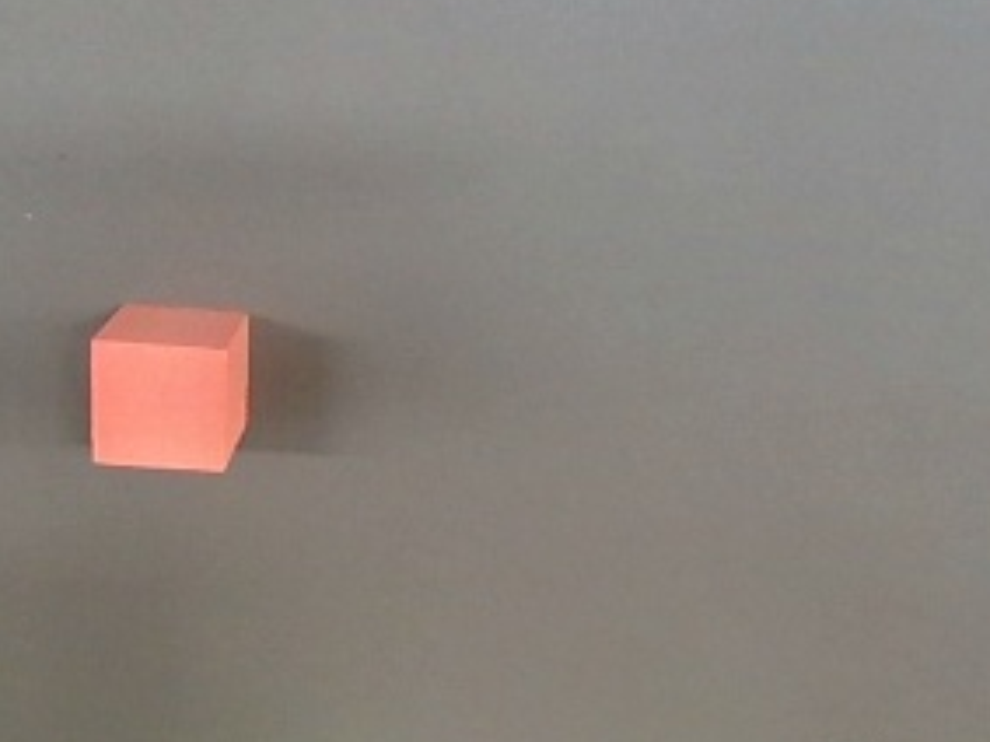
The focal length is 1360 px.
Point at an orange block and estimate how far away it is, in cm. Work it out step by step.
Position in the image: (166, 365)
Edge pixels: (169, 309), (169, 467)
Span in pixels = 467 - 309 = 158 px
Real span ~ 7.5 cm
Distance = focal length * real span / span in pixels = 1360 * 7.5 / 158 = 64.6 cm
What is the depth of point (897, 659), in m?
0.717
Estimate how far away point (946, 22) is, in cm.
62.6
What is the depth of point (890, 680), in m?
0.720
